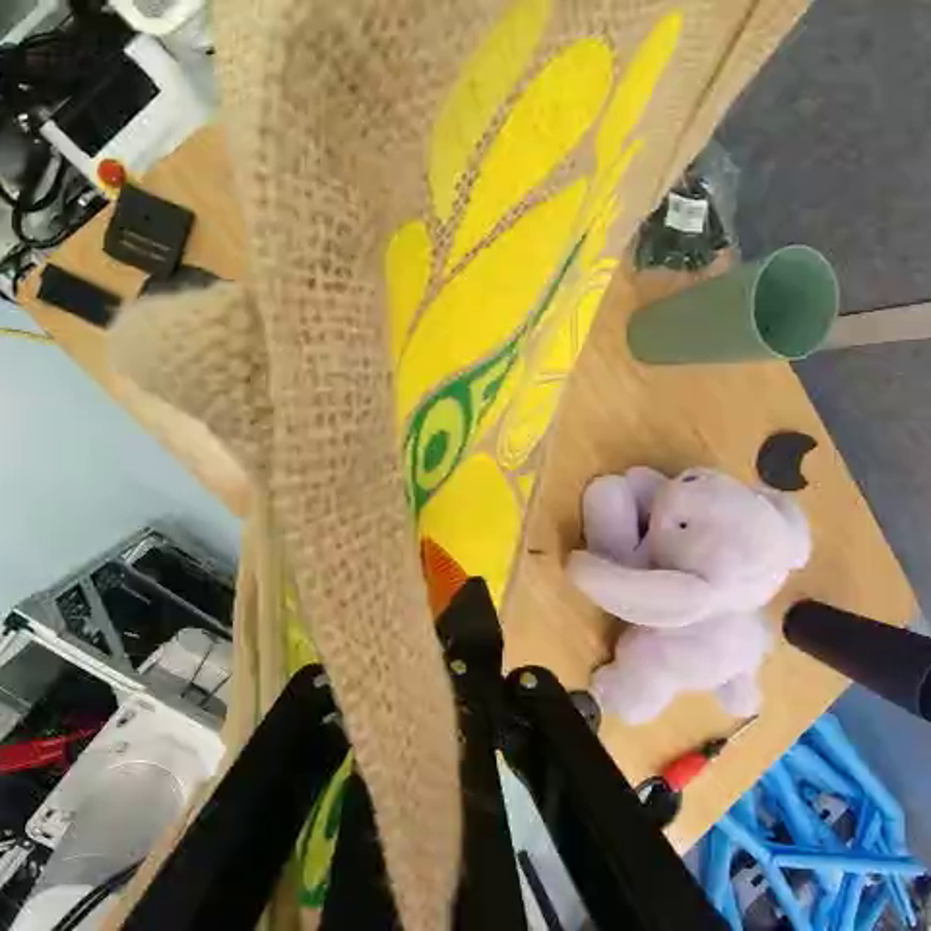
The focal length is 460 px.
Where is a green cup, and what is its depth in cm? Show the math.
Pixel: (772, 309)
Opposite edges: (719, 278), (752, 359)
Size in pixels = √((752 - 719)² + (359 - 278)²) = 87 px
Actual size ≈ 7.6 cm
Depth = focal length · actual size / size in pixels = 460 · 7.6 / 87 = 40.2 cm
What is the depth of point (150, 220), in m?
0.412
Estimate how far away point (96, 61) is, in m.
0.552
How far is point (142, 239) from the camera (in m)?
0.412
